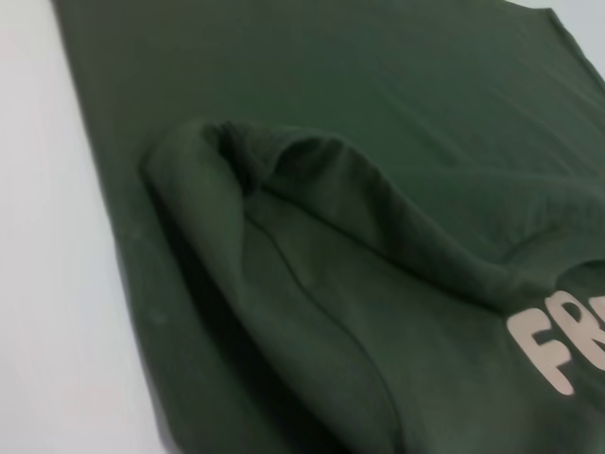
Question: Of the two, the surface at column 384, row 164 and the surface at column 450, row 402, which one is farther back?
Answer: The surface at column 384, row 164

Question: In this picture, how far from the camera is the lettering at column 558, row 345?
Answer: About 30.2 centimeters

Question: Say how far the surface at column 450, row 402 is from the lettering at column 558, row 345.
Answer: About 9.6 centimeters

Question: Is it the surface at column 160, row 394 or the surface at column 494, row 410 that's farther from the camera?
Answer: The surface at column 494, row 410

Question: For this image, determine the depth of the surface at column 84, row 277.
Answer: About 20.7 centimeters

